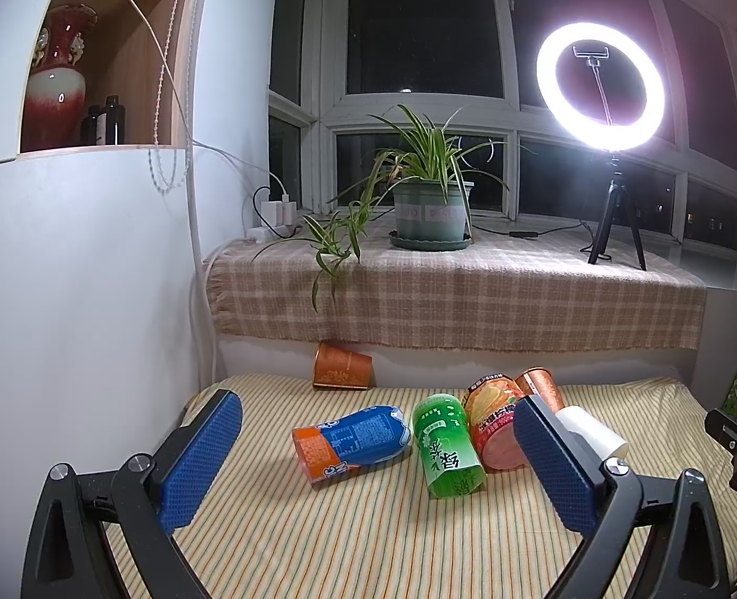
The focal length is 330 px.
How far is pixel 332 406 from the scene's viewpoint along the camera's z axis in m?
0.45

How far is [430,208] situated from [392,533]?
0.46 metres

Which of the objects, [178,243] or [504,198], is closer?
[178,243]

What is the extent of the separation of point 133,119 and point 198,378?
1.527 ft

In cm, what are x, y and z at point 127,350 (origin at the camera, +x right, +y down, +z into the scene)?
(-32.3, 6.7, 34.9)

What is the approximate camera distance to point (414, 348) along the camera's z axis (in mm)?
491

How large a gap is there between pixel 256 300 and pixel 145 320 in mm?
182

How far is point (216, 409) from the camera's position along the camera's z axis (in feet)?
0.29

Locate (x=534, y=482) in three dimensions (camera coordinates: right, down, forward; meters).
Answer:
(0.187, 0.207, 0.294)

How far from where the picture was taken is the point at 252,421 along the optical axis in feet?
1.36

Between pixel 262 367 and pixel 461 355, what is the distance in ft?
1.10

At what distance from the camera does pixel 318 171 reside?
42.93 inches

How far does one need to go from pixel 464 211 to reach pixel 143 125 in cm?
56.1

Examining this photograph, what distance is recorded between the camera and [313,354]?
0.52 metres

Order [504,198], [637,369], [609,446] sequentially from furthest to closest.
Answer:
[504,198]
[637,369]
[609,446]

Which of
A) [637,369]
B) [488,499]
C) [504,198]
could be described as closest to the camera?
[488,499]

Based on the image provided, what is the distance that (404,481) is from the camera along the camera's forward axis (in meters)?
0.32

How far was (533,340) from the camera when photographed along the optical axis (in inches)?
17.92

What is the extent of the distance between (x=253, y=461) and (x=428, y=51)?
1.31 m

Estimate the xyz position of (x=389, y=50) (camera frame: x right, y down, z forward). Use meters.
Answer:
(0.073, -0.926, 0.963)

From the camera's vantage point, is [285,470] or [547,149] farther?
[547,149]

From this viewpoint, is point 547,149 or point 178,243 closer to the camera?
point 178,243

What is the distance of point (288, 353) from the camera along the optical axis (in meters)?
0.53
